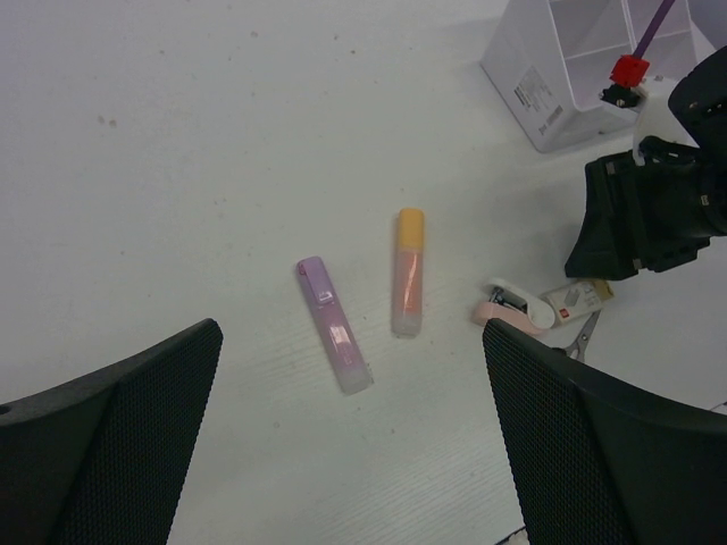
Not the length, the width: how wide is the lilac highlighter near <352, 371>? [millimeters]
The span of the lilac highlighter near <352, 371> from edge to edge is 24mm.
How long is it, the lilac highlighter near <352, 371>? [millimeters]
The longest measurement of the lilac highlighter near <352, 371> is around 116mm.
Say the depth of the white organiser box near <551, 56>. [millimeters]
The white organiser box near <551, 56> sits 427mm from the camera.
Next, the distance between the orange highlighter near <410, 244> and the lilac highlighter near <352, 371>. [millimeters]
Measured in 3D, the distance from the orange highlighter near <410, 244> to the lilac highlighter near <352, 371> is 124mm.
